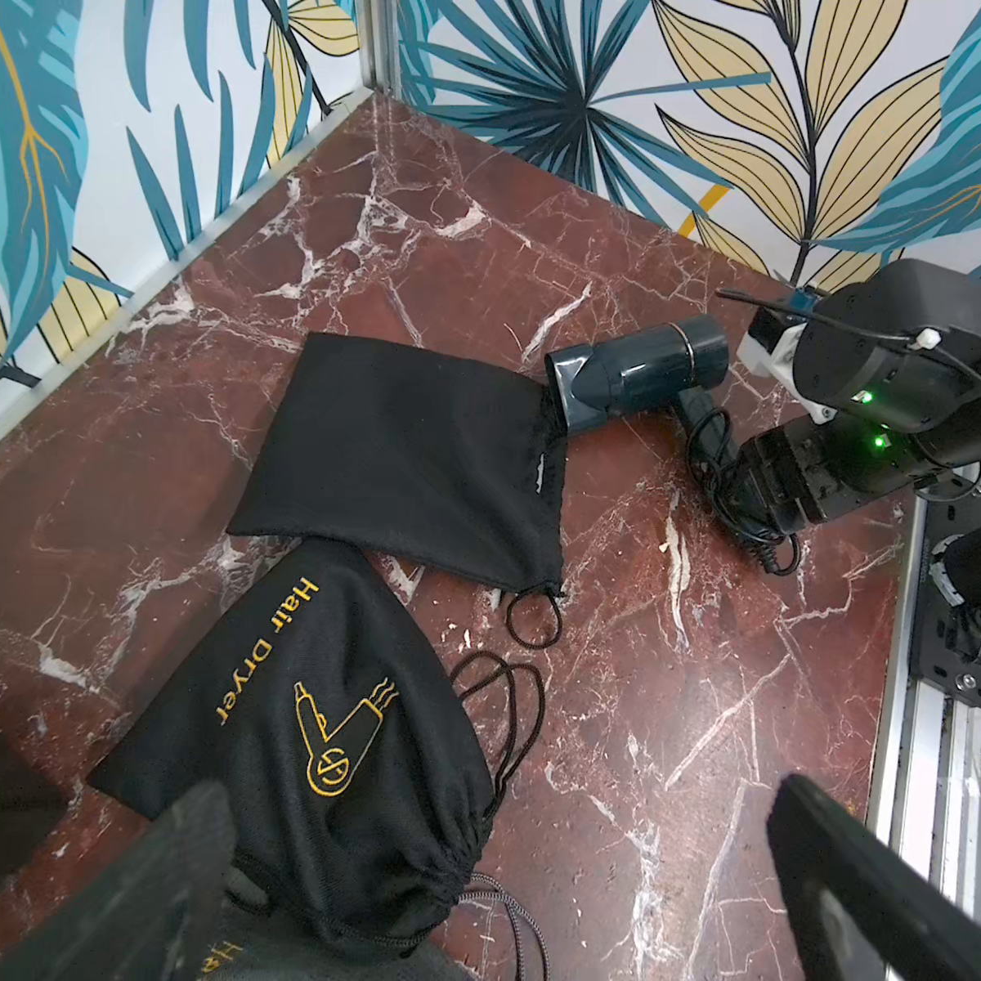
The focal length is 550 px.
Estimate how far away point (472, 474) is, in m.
0.432
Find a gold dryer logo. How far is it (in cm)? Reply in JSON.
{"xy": [341, 747], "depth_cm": 32.4}
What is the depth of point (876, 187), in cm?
56.7
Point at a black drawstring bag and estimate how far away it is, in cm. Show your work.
Position in the image: (412, 461)
Edges: (276, 416), (559, 524)
Apparent size = √((559 − 276)² + (524 − 416)²) = 303 px
Physical size ≈ 23.8 cm
Depth = focal length × physical size ÷ apparent size = 550 × 23.8 ÷ 303 = 43.2 cm
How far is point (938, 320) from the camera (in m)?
0.235
